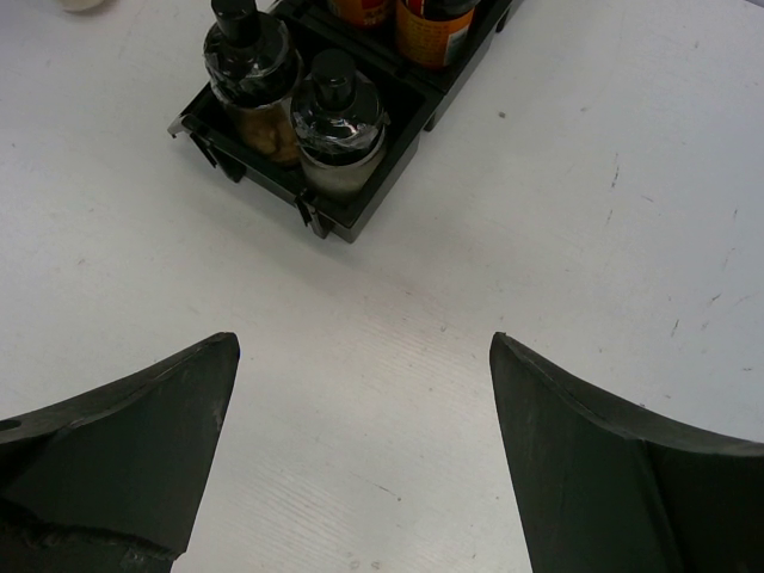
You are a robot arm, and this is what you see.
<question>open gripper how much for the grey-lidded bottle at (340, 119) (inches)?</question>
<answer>2.3 inches</answer>
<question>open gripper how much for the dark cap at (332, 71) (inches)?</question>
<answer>0.9 inches</answer>
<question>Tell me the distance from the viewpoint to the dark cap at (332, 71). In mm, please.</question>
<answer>252 millimeters</answer>
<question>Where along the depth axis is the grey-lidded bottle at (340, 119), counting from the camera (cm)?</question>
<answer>27.7 centimeters</answer>
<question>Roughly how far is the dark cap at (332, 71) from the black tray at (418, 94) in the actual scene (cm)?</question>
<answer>9.5 centimeters</answer>
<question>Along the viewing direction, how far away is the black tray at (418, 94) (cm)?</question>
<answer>32.9 centimeters</answer>
